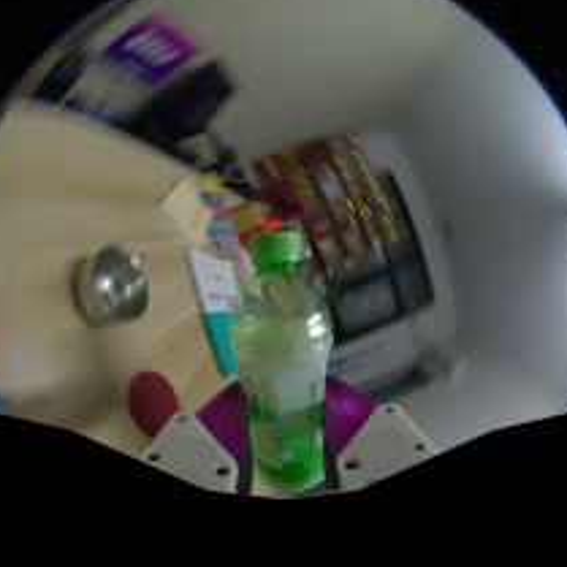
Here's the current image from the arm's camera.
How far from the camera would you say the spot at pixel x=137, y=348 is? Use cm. 24.1 cm
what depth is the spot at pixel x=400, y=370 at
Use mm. 3234 mm
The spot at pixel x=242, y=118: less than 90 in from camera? Yes
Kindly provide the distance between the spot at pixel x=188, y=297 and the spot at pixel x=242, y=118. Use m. 1.827 m
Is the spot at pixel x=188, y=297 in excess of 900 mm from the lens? No
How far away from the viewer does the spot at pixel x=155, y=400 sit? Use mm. 231 mm
